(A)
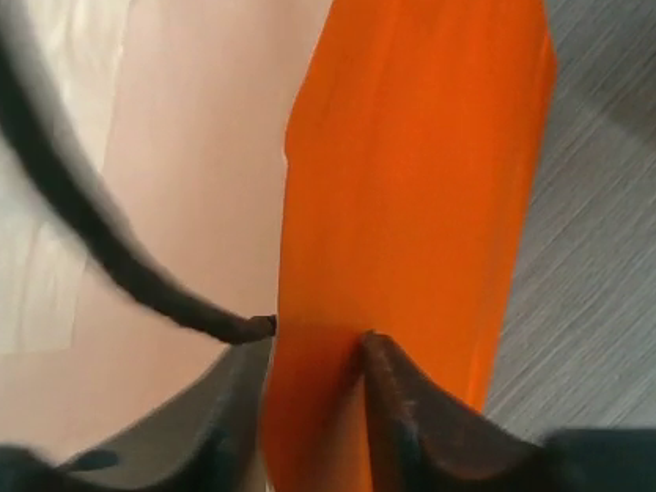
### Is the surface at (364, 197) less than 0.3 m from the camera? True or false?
True

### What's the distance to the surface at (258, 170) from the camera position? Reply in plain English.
The surface at (258, 170) lies at roughly 0.400 m from the camera.

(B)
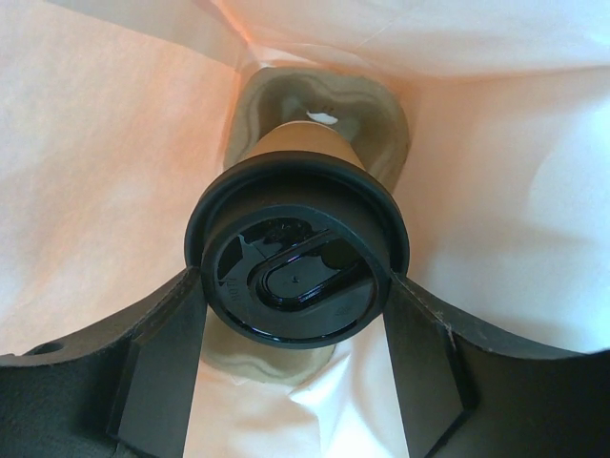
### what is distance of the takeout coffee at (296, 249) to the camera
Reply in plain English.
From the viewpoint of this photo, the takeout coffee at (296, 249) is 0.134 m away.

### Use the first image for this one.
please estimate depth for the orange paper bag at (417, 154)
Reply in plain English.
The range from the camera to the orange paper bag at (417, 154) is 0.172 m.

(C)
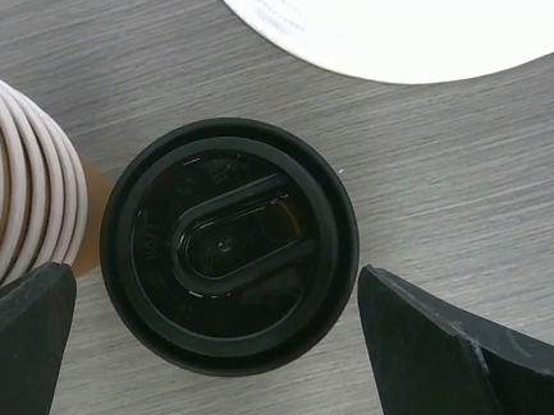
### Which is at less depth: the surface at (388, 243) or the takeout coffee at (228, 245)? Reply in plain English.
Of the takeout coffee at (228, 245) and the surface at (388, 243), the one nearer the lens is the takeout coffee at (228, 245).

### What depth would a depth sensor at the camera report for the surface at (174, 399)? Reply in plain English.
From the lens, the surface at (174, 399) is about 0.254 m away.

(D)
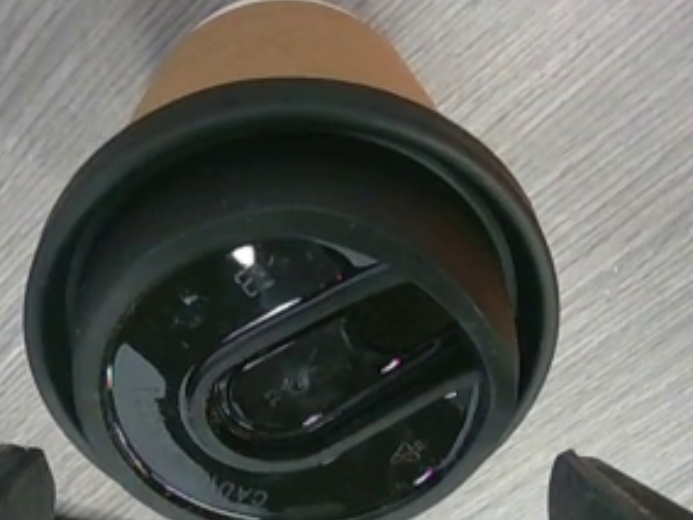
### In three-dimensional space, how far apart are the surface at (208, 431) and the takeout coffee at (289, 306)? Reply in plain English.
The surface at (208, 431) and the takeout coffee at (289, 306) are 0.026 m apart.

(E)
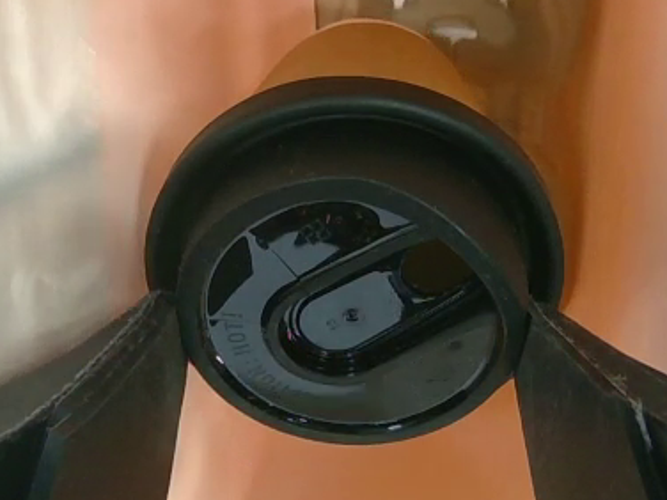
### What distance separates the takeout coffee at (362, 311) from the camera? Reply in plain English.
The takeout coffee at (362, 311) has a depth from the camera of 0.141 m.

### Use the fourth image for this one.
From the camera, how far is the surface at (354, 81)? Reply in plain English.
The picture puts the surface at (354, 81) at a depth of 0.147 m.

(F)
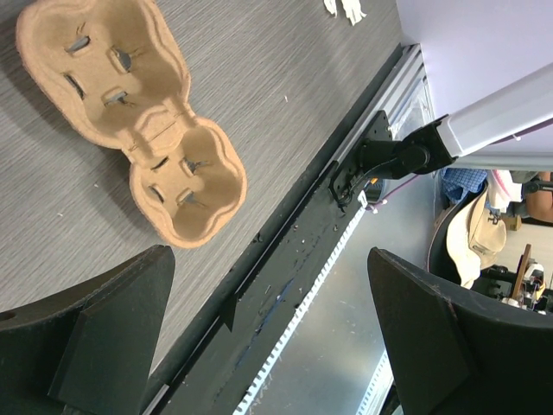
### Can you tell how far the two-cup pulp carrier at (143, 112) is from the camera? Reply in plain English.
The estimated depth of the two-cup pulp carrier at (143, 112) from the camera is 0.262 m.

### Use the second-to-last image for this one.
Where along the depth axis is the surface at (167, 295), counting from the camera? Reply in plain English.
The distance between the lens and the surface at (167, 295) is 0.143 m.

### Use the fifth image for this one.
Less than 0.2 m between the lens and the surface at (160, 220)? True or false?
True

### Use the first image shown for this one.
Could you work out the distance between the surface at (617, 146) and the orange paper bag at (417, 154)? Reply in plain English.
The segment joining the surface at (617, 146) and the orange paper bag at (417, 154) has a length of 0.217 m.

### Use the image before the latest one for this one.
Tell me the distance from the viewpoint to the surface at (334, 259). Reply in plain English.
As far as I can tell, the surface at (334, 259) is 0.134 m from the camera.

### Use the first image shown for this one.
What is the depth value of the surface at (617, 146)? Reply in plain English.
Relative to the camera, the surface at (617, 146) sits at a depth of 0.340 m.

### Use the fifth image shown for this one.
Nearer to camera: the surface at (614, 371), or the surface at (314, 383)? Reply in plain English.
Depth-wise, of the surface at (614, 371) and the surface at (314, 383), the nearer is the surface at (614, 371).

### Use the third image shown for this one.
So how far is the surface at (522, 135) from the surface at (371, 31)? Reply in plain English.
Measured point to point, the surface at (522, 135) and the surface at (371, 31) are 0.095 m apart.

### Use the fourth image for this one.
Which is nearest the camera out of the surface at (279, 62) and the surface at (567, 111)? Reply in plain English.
Between the surface at (279, 62) and the surface at (567, 111), the lens is nearest to the surface at (279, 62).

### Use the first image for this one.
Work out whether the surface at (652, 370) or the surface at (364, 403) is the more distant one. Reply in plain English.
Of the surface at (652, 370) and the surface at (364, 403), the one with the larger depth is the surface at (652, 370).

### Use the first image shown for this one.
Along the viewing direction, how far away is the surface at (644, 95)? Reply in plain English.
The range from the camera to the surface at (644, 95) is 0.338 m.

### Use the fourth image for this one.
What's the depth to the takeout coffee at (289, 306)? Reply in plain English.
The takeout coffee at (289, 306) is at a depth of 0.143 m.

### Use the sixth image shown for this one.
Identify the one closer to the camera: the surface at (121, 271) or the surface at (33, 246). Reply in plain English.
Looking at the surface at (121, 271) and the surface at (33, 246), the camera sits closer to the surface at (121, 271).

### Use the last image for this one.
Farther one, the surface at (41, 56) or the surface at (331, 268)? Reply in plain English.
Comparing the surface at (41, 56) with the surface at (331, 268), the object at greater depth is the surface at (331, 268).

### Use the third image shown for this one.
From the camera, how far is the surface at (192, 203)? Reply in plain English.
The z-distance from the camera to the surface at (192, 203) is 0.162 m.

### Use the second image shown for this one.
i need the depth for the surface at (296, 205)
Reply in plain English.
The depth of the surface at (296, 205) is 0.120 m.

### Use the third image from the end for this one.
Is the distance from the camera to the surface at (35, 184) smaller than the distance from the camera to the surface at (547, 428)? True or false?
True

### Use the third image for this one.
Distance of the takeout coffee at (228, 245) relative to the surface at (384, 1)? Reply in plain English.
The distance separating the surface at (384, 1) and the takeout coffee at (228, 245) is roughly 0.158 m.

